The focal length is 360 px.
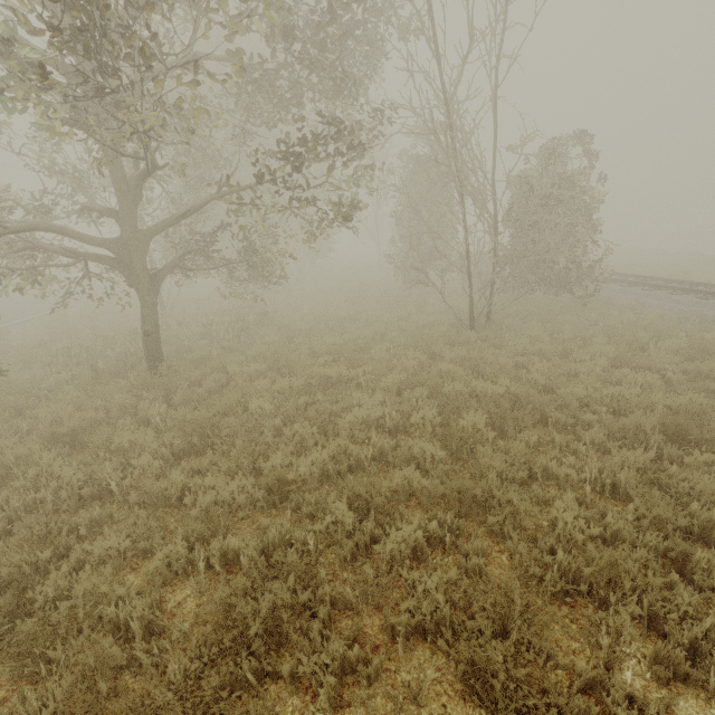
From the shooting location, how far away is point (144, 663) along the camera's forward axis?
2936 mm

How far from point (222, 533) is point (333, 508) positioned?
4.31 ft

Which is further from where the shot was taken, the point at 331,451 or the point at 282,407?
the point at 282,407

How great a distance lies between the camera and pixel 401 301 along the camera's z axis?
16312 millimetres

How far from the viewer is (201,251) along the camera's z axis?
10516 millimetres

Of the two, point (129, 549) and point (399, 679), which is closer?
point (399, 679)

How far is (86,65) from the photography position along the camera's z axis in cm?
678

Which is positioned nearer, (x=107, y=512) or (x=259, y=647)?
(x=259, y=647)

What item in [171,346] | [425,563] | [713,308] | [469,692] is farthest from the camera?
[713,308]

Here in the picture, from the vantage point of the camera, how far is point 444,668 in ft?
9.66

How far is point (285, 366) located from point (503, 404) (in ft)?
16.7

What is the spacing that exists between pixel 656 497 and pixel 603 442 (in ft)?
4.75

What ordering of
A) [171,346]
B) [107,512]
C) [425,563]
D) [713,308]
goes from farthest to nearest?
[713,308] → [171,346] → [107,512] → [425,563]

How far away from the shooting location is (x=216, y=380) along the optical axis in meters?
8.11

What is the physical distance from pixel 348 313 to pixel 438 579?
12.5 metres

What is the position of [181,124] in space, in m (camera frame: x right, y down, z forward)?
(-4.77, -6.32, 9.70)

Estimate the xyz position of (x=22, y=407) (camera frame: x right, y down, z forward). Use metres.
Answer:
(-6.96, 1.03, 7.43)

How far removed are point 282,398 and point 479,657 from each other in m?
5.06

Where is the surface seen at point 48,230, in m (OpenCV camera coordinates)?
(-6.09, -2.50, 7.04)

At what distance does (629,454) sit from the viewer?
469 centimetres

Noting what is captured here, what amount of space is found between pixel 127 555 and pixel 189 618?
1.16m

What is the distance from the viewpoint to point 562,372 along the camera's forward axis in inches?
317

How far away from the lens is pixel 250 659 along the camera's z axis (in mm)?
3016
